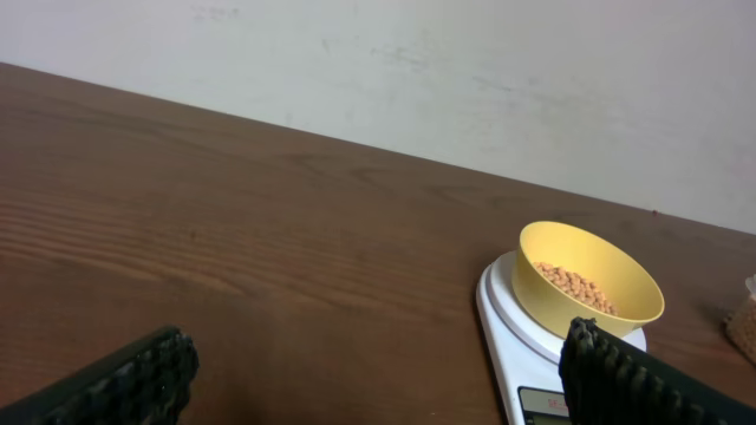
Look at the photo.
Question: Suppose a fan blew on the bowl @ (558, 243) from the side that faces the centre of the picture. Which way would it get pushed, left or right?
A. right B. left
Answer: A

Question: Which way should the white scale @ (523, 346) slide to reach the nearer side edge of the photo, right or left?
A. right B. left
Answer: A

